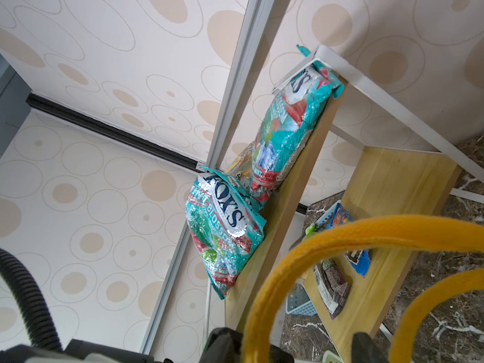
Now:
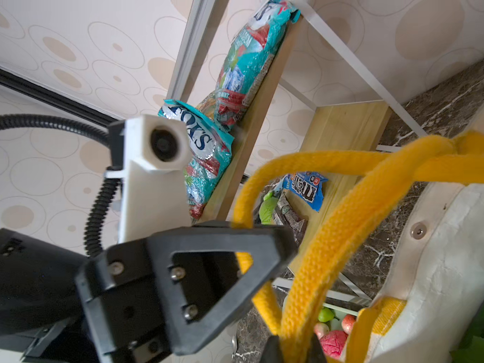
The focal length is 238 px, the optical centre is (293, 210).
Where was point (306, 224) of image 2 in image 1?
[349, 289]
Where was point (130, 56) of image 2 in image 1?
[182, 101]
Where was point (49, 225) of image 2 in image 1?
[115, 250]
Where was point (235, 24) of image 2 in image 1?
[278, 68]
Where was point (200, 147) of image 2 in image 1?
[232, 223]
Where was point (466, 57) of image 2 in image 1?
out of view
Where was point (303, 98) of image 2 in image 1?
[349, 138]
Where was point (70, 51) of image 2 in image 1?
[133, 99]
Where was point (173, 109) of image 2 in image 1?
[208, 180]
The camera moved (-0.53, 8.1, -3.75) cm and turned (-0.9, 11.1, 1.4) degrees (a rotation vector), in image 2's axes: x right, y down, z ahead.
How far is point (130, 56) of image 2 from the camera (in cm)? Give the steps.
Same point in image 1: (182, 101)
Lens distortion: small, but non-square pixels can throw off triangulation
Estimated depth: about 53.6 cm
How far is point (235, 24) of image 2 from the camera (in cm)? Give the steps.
Same point in image 1: (278, 68)
Lens distortion: small, but non-square pixels can throw off triangulation
Estimated depth: about 44.3 cm
